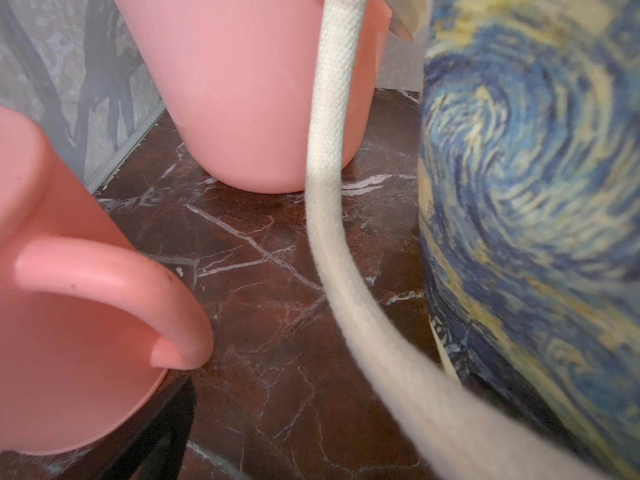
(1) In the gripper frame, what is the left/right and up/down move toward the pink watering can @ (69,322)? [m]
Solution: Left 0.087 m and up 0.021 m
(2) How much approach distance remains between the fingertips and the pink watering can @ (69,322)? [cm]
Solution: Around 0.8 cm
